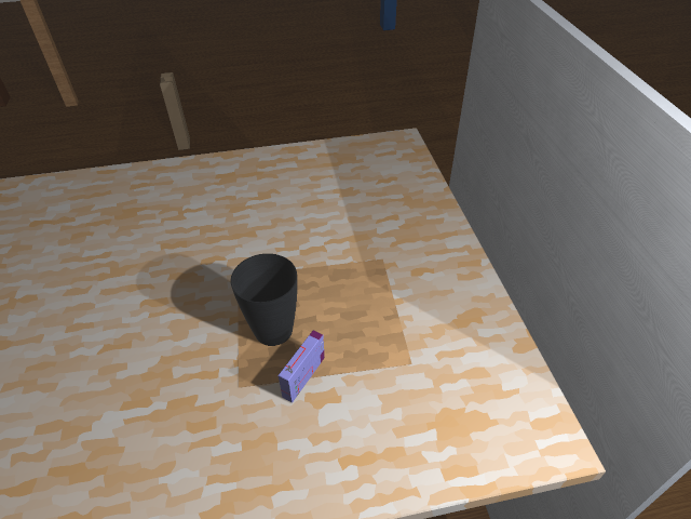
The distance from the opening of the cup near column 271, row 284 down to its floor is 5 in.
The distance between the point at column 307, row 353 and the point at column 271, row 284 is 5 in.
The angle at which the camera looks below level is 46 deg.
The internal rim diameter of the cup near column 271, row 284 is 4 in.
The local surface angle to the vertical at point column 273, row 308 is 5 deg.
